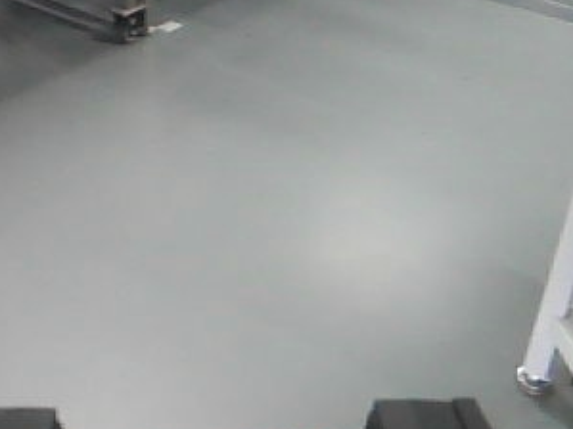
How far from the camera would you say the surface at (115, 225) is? 194.7 centimeters
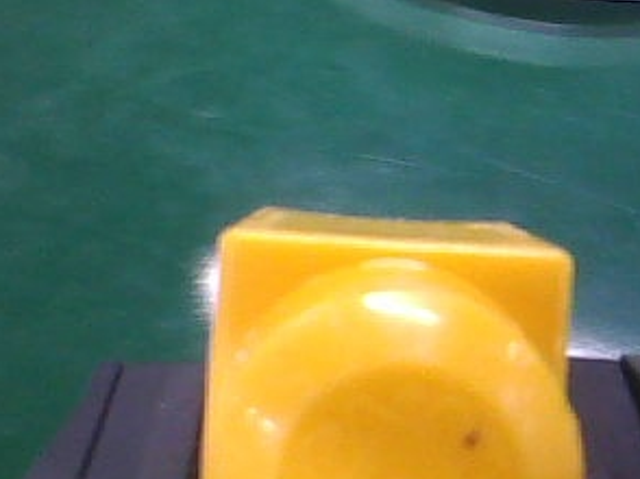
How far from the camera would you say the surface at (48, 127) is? 51.5 centimeters
